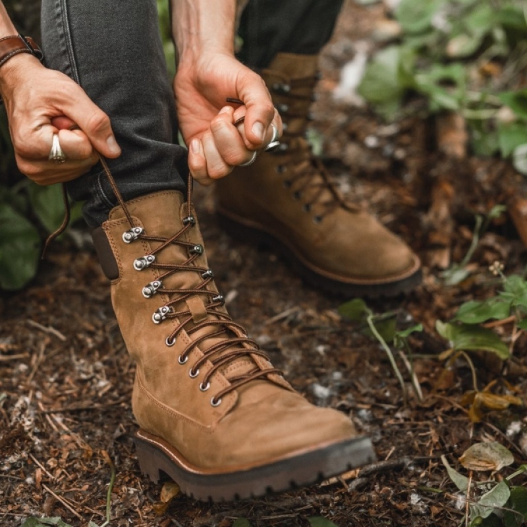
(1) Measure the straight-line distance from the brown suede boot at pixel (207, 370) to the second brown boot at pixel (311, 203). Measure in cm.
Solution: Straight line: 36.3 centimeters.
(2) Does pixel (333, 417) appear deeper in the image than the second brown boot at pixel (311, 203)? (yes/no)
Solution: No.
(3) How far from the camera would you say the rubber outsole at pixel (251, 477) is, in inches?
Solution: 30.0 inches, roughly.
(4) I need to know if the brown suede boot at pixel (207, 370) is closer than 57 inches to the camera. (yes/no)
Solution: Yes.
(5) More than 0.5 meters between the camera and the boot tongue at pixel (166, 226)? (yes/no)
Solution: Yes.
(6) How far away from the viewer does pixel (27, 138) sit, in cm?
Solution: Looks like 79.9 centimeters.
